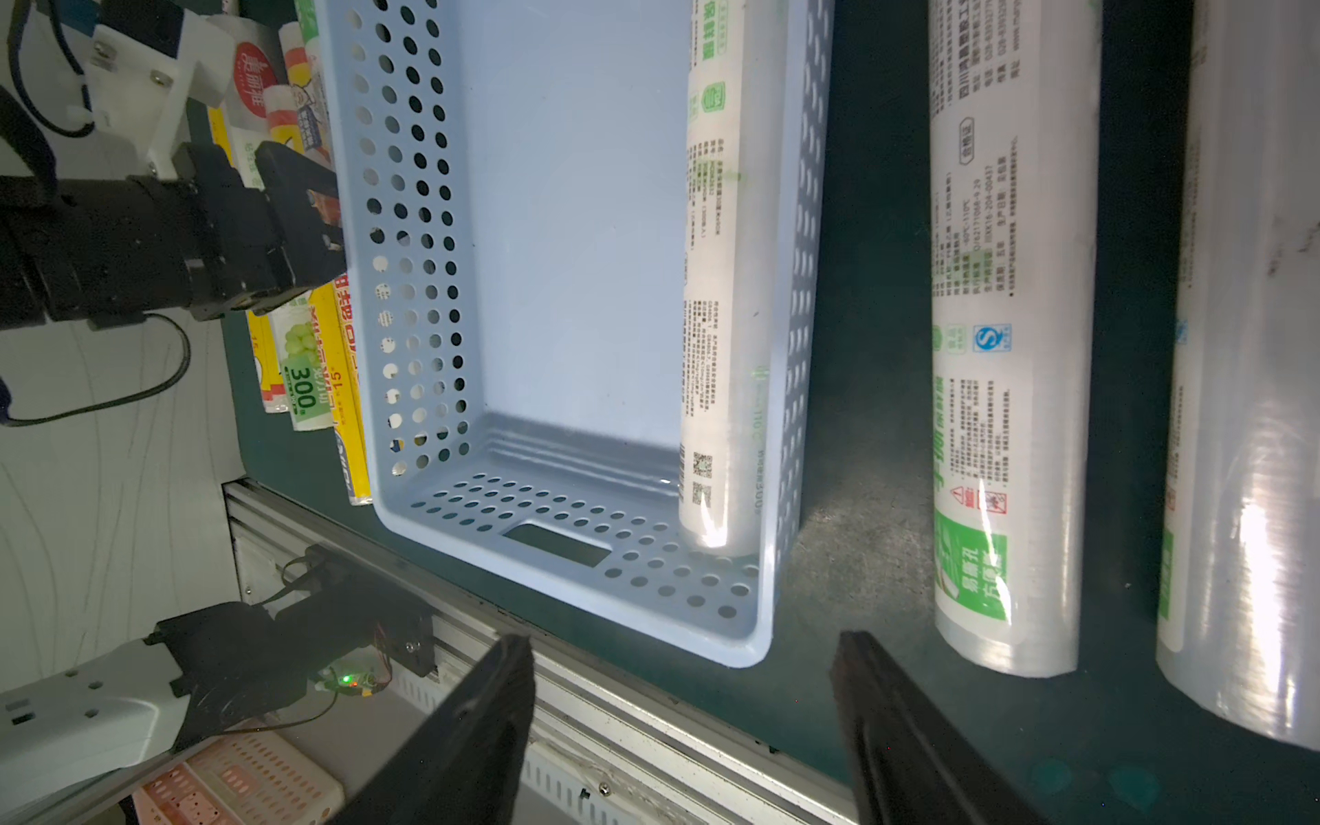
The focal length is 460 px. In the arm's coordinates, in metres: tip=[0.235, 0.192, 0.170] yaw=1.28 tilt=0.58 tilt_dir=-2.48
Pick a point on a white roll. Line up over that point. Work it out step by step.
White roll: pixel (1015, 56)
Where the gripper would land: (833, 467)
Error right in the picture ≈ 0.055 m
Error up in the picture ≈ 0.144 m
Picture right, in the arm's axes = (cos(yaw), sin(yaw)) = (cos(1.28), sin(1.28)) = (0.287, 0.958)
Picture up, in the arm's axes = (-sin(yaw), cos(yaw)) = (-0.958, 0.287)
Move = error right · picture right + error up · picture up = 0.055 · (0.287, 0.958) + 0.144 · (-0.958, 0.287) = (-0.122, 0.094) m
Goal = tip + move = (0.235, 0.192) + (-0.122, 0.094) = (0.113, 0.286) m
Distance to move = √((-0.122)² + 0.094²) = 0.154 m
Lined up already (within 0.02 m)? 0.154 ≥ 0.02, so no
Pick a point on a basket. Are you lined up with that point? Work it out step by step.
Basket: pixel (506, 113)
Where the gripper would land: (833, 467)
Error right in the picture ≈ -0.205 m
Error up in the picture ≈ 0.189 m
Picture right, in the arm's axes = (cos(yaw), sin(yaw)) = (cos(1.28), sin(1.28)) = (0.287, 0.958)
Picture up, in the arm's axes = (-sin(yaw), cos(yaw)) = (-0.958, 0.287)
Move = error right · picture right + error up · picture up = -0.205 · (0.287, 0.958) + 0.189 · (-0.958, 0.287) = (-0.240, -0.142) m
Goal = tip + move = (0.235, 0.192) + (-0.240, -0.142) = (-0.005, 0.050) m
Distance to move = √((-0.240)² + (-0.142)²) = 0.279 m
Lined up (within 0.02 m)? 0.279 ≥ 0.02, so no
